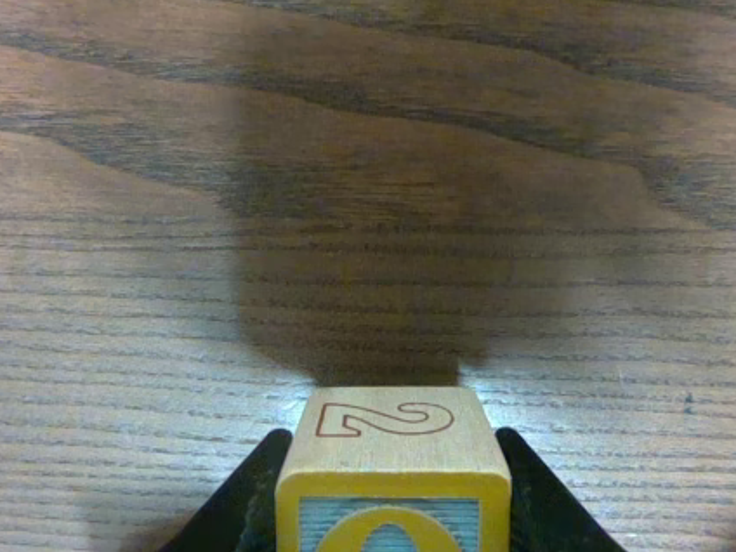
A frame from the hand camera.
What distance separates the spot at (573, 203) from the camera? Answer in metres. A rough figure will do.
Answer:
0.10 m
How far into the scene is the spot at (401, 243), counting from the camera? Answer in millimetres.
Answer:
107 mm
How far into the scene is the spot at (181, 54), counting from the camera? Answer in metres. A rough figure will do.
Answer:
0.10 m
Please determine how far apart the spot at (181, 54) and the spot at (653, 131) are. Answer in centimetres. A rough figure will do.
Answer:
9 cm
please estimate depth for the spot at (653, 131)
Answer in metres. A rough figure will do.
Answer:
0.10 m
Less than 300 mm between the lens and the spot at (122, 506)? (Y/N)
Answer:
Y
